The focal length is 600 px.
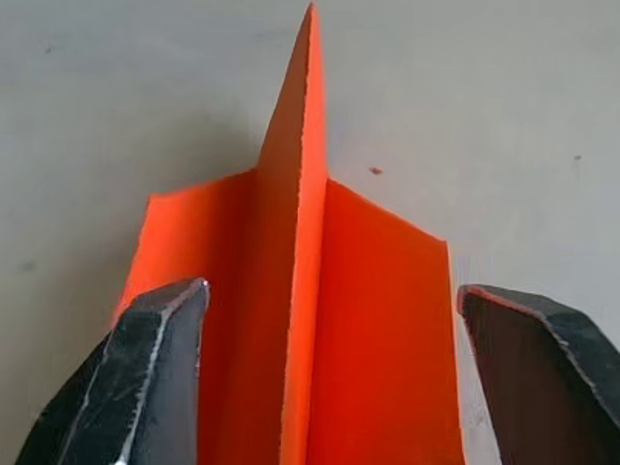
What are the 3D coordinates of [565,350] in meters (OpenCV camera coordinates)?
(0.030, 0.014, 0.071)

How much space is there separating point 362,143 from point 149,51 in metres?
0.082

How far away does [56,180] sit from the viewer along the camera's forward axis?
0.174 metres

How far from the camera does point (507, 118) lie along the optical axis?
0.204 metres

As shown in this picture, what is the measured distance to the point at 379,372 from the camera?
0.395 feet

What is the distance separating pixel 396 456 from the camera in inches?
4.36

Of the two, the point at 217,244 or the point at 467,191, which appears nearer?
the point at 217,244

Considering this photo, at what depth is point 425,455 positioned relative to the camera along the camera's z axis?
11.0 cm

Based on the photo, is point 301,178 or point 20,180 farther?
point 20,180

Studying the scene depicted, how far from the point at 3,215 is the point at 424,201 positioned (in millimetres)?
122

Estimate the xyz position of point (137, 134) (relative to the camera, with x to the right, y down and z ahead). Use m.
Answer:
(-0.054, -0.031, 0.187)

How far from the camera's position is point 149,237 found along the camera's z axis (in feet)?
0.491

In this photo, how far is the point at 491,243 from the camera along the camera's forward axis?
0.177 metres

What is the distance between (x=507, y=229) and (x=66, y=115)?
0.140 metres

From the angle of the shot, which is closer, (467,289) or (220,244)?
(467,289)

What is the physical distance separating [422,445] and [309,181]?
0.208ft

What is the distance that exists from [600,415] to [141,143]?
154 millimetres

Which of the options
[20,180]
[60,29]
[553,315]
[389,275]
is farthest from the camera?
[60,29]

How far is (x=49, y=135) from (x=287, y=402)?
125 mm

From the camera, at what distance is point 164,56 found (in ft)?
0.678

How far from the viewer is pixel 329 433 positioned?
0.114m

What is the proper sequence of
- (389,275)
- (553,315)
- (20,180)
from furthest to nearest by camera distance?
(20,180) → (389,275) → (553,315)

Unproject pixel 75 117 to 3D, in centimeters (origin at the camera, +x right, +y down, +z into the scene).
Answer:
(-7.4, -3.6, 18.8)
